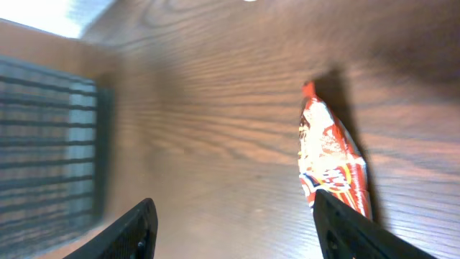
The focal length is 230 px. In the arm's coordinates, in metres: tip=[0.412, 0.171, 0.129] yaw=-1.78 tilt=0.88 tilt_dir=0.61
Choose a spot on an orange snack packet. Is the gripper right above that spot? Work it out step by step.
Orange snack packet: at (331, 161)
Where the gripper would land: (328, 188)
Error right in the picture ≈ 0.003 m
Error up in the picture ≈ 0.021 m
Picture right, in the arm's axes = (cos(yaw), sin(yaw)) = (cos(-1.78), sin(-1.78)) = (-0.208, -0.978)
Picture up, in the arm's axes = (-sin(yaw), cos(yaw)) = (0.978, -0.208)
Move = error right · picture right + error up · picture up = 0.003 · (-0.208, -0.978) + 0.021 · (0.978, -0.208) = (0.020, -0.007) m
New position = tip + move = (0.412, 0.171) + (0.020, -0.007) = (0.432, 0.164) m
Length of the move = √(0.020² + (-0.007)²) = 0.021 m
Lined up (within 0.02 m)? 0.021 ≥ 0.02, so no
